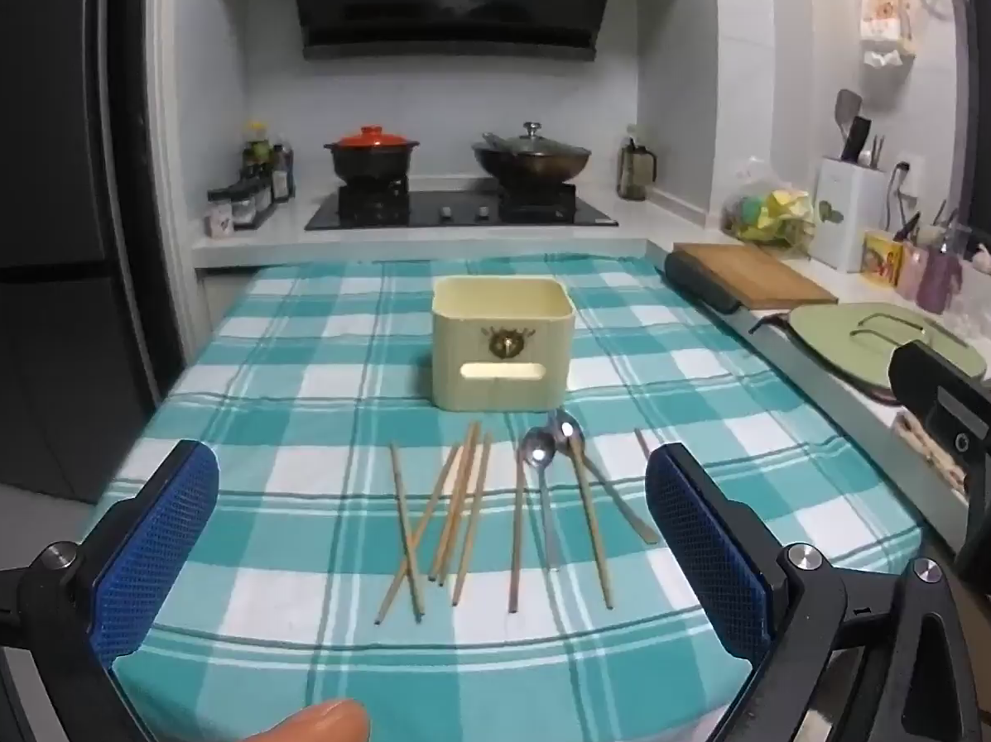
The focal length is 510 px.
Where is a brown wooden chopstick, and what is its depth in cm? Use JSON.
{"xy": [485, 446], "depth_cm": 52.8}
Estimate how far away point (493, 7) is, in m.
1.26
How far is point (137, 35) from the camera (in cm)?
80.2
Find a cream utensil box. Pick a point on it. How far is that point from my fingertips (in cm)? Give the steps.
Where the fingertips would meet: pixel (427, 434), depth ~ 13.1 cm
Cream utensil box: pixel (499, 330), depth ~ 54.7 cm
Ahead = object depth - fingertip depth = 54.7 - 13.1 = 41.6 cm
Right of the fingertips ~ 7.7 cm
Down from the fingertips ~ -0.4 cm
Straight-line distance = sqrt(ahead**2 + right**2 + down**2) = sqrt(41.6**2 + 7.7**2 + (-0.4)**2) = 42.3 cm
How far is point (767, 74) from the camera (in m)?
1.01
